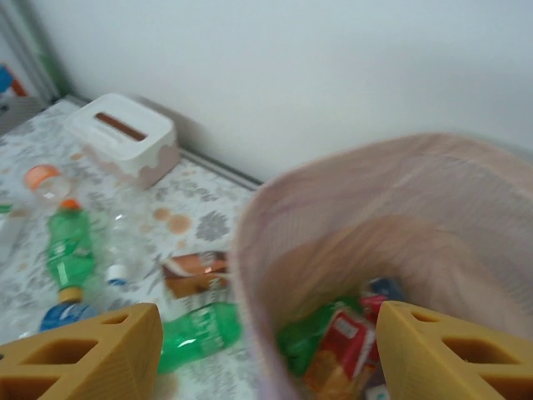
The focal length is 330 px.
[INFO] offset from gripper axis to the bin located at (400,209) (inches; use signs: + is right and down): [+5.0, +3.0]
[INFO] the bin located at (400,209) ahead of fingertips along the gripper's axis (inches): 8.2
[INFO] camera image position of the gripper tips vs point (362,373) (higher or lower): higher
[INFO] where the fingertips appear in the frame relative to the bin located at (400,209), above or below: below
